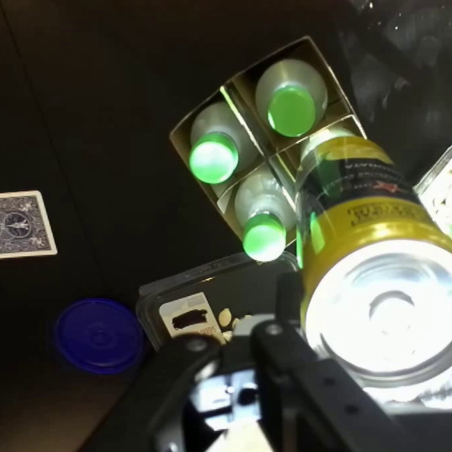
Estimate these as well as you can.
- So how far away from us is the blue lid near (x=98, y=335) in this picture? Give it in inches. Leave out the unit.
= 20.0
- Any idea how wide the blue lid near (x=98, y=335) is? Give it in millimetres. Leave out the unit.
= 93
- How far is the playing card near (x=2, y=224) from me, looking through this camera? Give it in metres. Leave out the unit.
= 0.468
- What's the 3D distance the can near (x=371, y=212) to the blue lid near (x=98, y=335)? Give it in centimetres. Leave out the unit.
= 43.1
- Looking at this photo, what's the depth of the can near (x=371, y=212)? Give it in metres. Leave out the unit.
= 0.162
